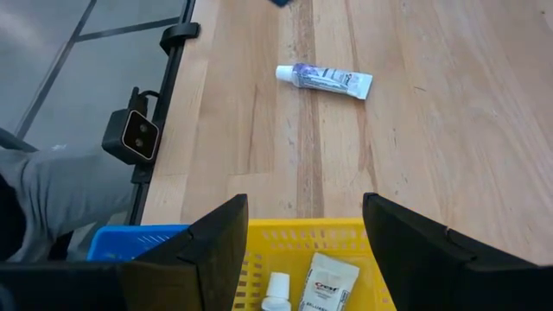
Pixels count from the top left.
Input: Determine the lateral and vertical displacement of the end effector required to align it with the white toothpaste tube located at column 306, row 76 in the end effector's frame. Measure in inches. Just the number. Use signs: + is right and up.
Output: [0.8, 1.3]
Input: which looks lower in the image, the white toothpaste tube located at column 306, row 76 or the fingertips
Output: the fingertips
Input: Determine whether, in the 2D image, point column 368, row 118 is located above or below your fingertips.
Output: above
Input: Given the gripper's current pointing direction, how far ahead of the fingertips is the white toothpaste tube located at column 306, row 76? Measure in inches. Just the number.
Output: 8.2
